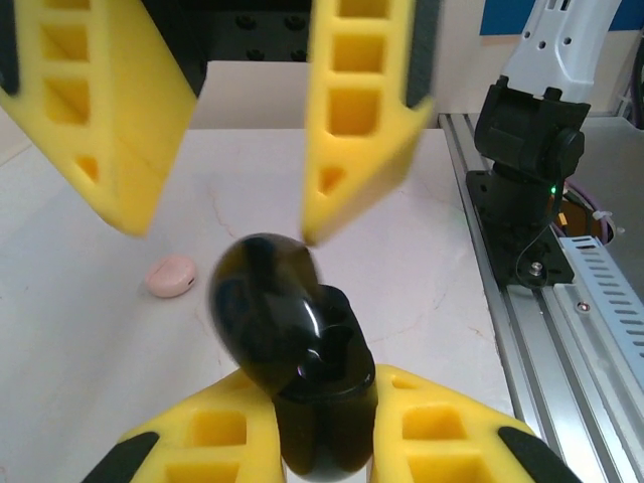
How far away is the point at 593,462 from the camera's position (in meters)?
0.252

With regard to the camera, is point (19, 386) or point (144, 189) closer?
point (144, 189)

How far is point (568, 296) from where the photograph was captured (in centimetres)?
35.6

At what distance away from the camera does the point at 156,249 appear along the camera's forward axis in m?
0.444

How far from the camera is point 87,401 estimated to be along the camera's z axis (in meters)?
0.303

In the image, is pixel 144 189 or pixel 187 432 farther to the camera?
pixel 144 189

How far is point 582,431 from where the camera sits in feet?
0.874

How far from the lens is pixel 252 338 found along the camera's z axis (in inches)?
2.53

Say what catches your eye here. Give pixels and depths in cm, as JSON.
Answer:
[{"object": "charging case", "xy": [171, 275], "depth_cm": 38.1}]

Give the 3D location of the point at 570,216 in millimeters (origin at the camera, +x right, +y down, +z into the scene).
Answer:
(278, -25, 442)

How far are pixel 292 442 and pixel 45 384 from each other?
33.7cm

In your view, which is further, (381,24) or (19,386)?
(19,386)

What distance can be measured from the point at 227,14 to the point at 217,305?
3.85 inches

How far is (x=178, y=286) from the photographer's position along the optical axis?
0.377 meters

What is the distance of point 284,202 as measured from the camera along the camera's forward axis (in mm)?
501

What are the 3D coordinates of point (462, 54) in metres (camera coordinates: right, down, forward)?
(0.222, -0.294, 0.626)

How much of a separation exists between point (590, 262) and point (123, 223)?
43.1cm
